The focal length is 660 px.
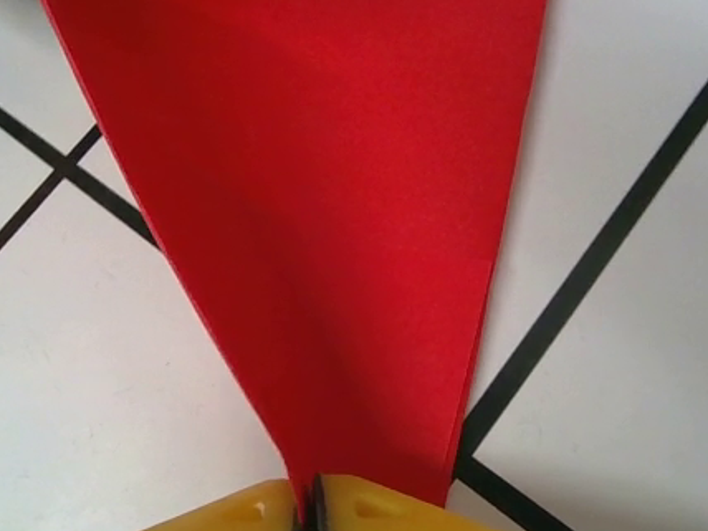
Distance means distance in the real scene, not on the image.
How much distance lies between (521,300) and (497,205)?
0.056 ft

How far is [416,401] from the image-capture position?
0.10 meters

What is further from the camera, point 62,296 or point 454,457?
point 62,296

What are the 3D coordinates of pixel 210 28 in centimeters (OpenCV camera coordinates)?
(-2.7, -4.4, 12.1)

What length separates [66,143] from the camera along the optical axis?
0.14 meters

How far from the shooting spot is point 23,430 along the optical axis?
115 millimetres

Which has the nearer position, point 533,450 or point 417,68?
point 533,450

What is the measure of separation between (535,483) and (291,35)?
3.61 inches

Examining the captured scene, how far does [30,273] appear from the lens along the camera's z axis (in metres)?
0.13

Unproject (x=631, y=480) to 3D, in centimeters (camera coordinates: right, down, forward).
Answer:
(3.9, 3.0, 9.5)

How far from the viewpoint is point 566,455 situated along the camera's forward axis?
97mm

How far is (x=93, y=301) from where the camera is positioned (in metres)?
0.12

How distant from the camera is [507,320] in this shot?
0.11 m

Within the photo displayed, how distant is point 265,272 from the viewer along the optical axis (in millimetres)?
111

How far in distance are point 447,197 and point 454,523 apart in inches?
2.28

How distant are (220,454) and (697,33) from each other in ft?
0.36

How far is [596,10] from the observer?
0.13 meters

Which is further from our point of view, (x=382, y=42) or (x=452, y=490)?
(x=382, y=42)

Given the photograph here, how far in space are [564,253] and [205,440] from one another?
6.7 centimetres

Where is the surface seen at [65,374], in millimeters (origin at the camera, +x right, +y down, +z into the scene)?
(-54, 20, 117)
